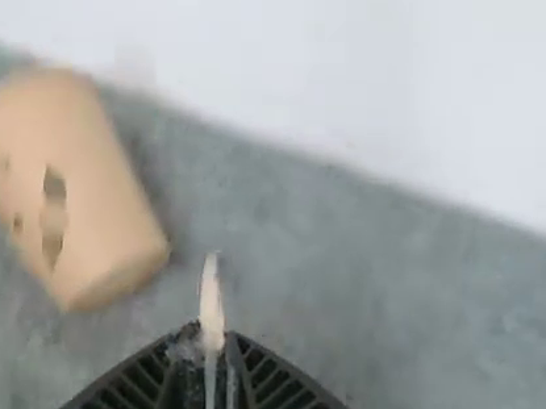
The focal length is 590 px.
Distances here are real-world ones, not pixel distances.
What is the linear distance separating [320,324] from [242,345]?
0.636 ft

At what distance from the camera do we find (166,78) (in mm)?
358

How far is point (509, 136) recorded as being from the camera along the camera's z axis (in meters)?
0.344

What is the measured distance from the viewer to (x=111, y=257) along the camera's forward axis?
24.2cm

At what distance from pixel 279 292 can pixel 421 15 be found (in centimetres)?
15.5

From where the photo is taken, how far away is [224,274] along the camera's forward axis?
0.304 meters

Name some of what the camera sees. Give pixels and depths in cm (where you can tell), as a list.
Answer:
- single wooden chopstick (211, 284)
- white wall (345, 34): 31.4 cm

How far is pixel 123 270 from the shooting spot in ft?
0.821

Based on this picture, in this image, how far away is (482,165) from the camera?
1.190 feet

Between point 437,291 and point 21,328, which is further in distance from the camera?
point 437,291

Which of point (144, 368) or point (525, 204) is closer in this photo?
point (144, 368)

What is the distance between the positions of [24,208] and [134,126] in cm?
11.2

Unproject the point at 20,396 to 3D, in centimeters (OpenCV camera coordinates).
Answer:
(-10.6, 8.0, 24.2)

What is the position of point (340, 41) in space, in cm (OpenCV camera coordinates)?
(3.5, -8.6, 31.8)

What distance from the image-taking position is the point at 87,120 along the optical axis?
255mm

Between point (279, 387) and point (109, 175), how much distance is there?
16.7 cm

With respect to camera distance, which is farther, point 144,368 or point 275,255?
point 275,255

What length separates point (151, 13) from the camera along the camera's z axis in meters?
0.330
